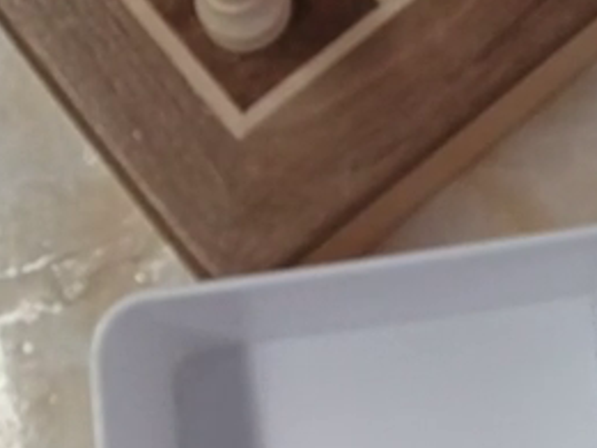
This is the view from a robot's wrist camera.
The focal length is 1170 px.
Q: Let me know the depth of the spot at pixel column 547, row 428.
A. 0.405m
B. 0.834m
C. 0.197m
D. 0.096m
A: C
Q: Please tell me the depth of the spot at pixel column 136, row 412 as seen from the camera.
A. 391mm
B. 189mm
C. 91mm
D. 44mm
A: B
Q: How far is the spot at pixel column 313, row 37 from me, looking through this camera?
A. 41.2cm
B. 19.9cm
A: B
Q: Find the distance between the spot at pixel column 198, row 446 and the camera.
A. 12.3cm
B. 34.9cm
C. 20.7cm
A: C
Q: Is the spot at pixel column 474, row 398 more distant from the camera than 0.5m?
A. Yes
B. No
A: B
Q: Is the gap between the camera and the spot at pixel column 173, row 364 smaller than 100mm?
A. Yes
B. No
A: B
